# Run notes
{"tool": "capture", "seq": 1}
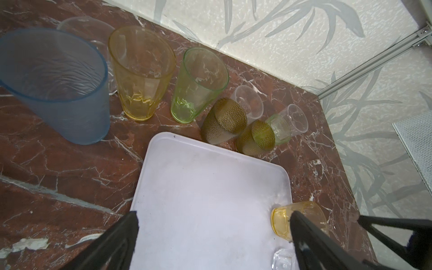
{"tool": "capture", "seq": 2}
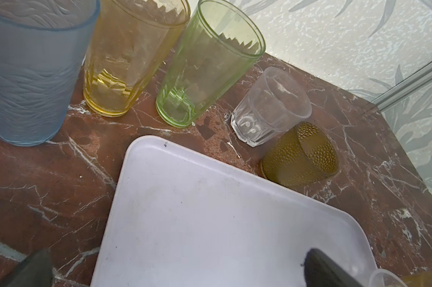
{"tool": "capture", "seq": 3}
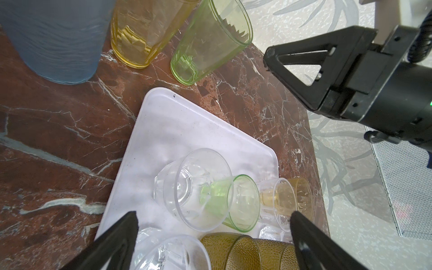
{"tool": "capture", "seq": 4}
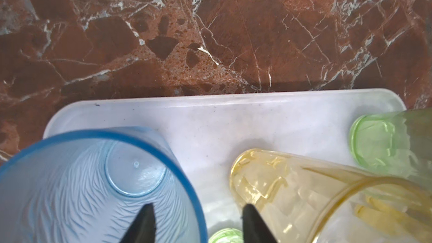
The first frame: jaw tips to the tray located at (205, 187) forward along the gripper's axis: 6.9 inches
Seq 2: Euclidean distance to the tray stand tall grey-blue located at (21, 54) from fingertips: 5.4 inches
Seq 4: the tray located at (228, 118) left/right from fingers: 1.1 inches to the right
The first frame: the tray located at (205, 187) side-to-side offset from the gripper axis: 0.8 inches to the left
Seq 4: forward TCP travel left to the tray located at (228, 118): 5.1 inches
